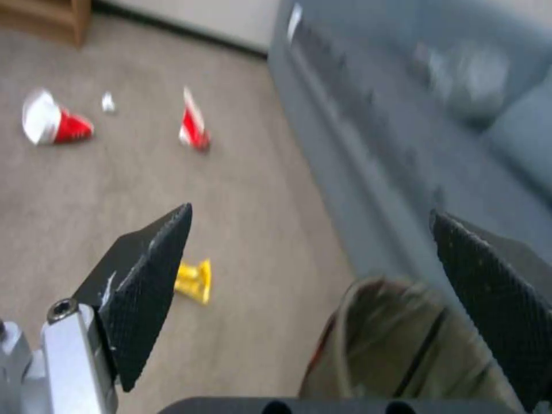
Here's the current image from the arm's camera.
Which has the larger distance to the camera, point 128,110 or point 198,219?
point 128,110
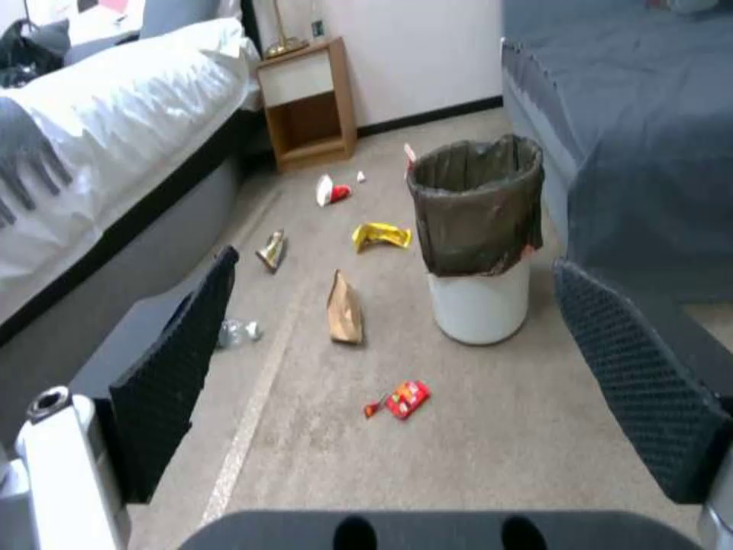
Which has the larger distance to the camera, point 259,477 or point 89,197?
point 89,197
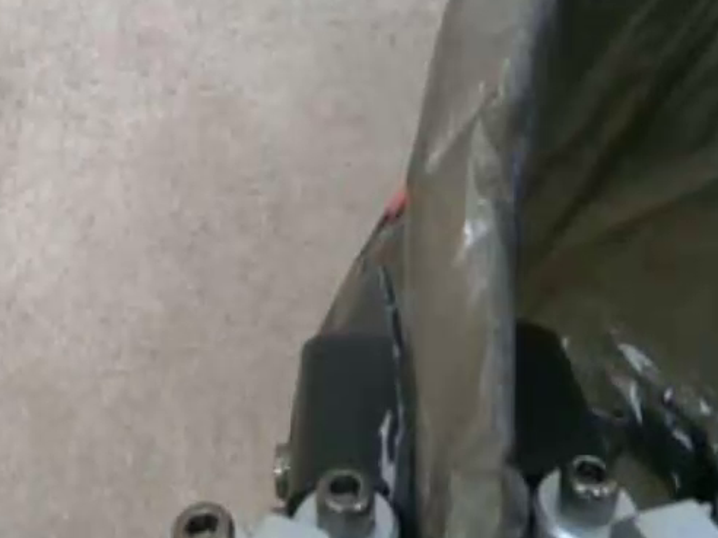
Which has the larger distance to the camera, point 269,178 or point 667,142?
point 269,178
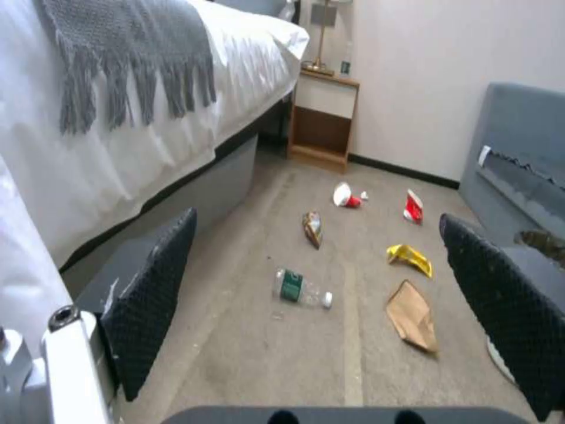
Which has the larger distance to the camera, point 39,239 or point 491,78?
point 491,78
